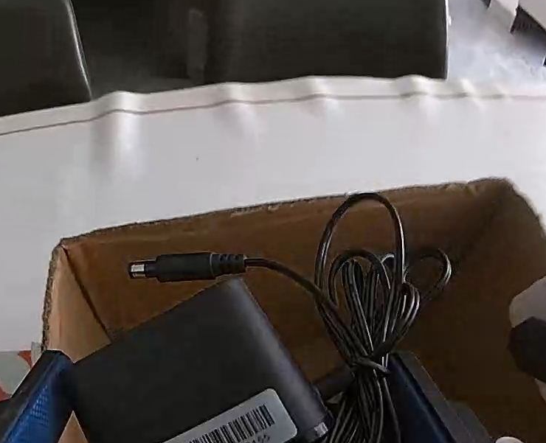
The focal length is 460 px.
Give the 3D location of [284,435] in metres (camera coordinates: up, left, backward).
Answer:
(-0.045, -0.003, -0.088)

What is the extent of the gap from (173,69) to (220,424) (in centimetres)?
173.3

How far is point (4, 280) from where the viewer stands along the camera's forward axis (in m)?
0.34

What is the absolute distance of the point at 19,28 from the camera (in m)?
0.46

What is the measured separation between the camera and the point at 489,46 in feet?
7.24

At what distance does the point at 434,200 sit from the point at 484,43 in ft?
8.16

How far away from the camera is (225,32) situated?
2.087 ft

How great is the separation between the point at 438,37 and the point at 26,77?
0.62 meters

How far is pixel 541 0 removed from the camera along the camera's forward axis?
78.35 inches

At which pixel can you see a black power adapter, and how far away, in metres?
(194, 399), 0.092 metres

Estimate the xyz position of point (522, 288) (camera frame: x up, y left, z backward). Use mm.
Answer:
(-36, -141, -225)

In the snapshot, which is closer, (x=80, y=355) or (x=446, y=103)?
(x=80, y=355)

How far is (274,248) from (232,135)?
263 millimetres

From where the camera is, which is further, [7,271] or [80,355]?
[7,271]

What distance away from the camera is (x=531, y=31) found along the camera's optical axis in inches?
86.61

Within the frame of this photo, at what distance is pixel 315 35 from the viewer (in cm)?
65.3

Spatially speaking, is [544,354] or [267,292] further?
[267,292]

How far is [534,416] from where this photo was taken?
20.7 centimetres
